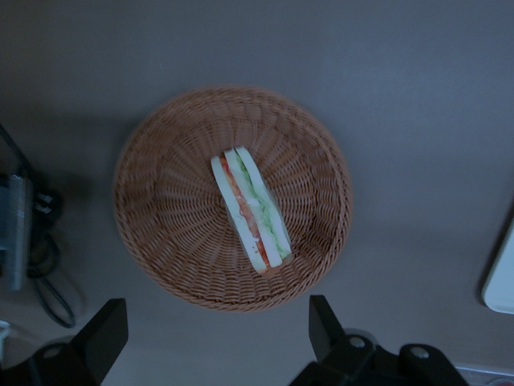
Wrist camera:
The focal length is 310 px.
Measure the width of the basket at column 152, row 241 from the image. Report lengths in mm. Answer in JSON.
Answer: {"result_mm": 289}
